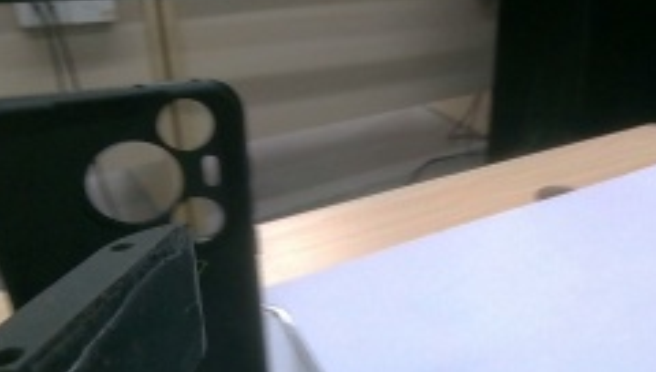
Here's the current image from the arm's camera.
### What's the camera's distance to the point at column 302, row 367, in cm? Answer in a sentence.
Seen from the camera, the point at column 302, row 367 lies at a depth of 31.3 cm.

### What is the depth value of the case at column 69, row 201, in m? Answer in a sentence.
From the lens, the case at column 69, row 201 is about 0.195 m away.

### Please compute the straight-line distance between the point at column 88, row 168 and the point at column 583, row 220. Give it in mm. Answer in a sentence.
The 3D distance between the point at column 88, row 168 and the point at column 583, row 220 comes to 365 mm.

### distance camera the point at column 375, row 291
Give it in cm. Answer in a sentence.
In camera coordinates, the point at column 375, row 291 has a depth of 36.8 cm.

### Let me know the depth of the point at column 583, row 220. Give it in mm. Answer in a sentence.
In this image, the depth of the point at column 583, row 220 is roughly 438 mm.

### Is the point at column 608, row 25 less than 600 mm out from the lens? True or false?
false

